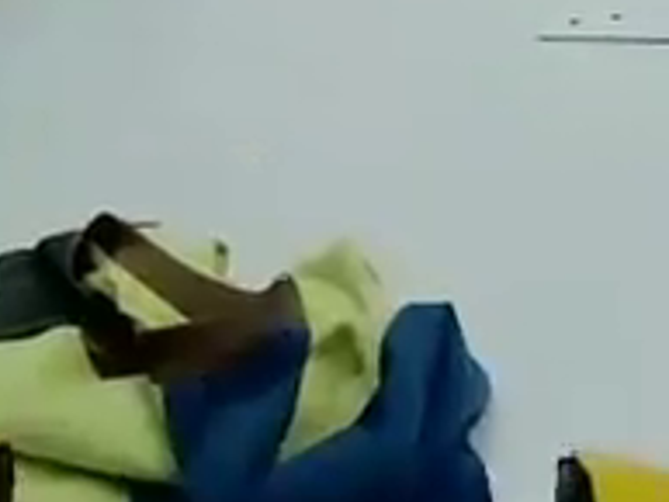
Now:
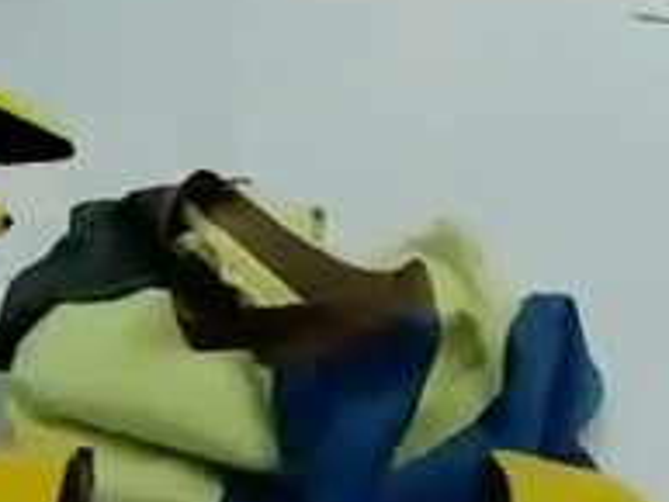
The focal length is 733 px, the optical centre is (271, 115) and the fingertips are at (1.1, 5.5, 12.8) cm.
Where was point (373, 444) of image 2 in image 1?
[249, 447]
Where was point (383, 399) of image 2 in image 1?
[257, 405]
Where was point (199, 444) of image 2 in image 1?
[105, 461]
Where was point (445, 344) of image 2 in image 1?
[317, 353]
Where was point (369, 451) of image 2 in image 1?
[245, 454]
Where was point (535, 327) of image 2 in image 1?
[411, 333]
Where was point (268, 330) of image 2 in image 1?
[154, 350]
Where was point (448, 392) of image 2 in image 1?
[331, 398]
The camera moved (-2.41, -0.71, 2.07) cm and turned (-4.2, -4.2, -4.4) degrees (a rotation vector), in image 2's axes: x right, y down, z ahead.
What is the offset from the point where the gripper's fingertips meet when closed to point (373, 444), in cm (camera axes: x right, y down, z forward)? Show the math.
In image 1: (249, 447)
Lens distortion: too large to triangulate
Depth ≈ 17.6 cm
Right of the camera ≈ 2.6 cm
Down from the camera ≈ 8.6 cm
From the fingertips = (right, down, depth) - fingertips = (2.6, 8.6, 17.6) - (1.1, 5.5, 12.8) = (1.5, 3.1, 4.8) cm
Between the fingers? no
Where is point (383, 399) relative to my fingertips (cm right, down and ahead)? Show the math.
In image 1: (257, 405)
Lens distortion: too large to triangulate
Depth ≈ 18.2 cm
Right of the camera ≈ 2.9 cm
Down from the camera ≈ 7.5 cm
From the fingertips = (right, down, depth) - fingertips = (2.9, 7.5, 18.2) - (1.1, 5.5, 12.8) = (1.8, 2.0, 5.4) cm
Between the fingers? no
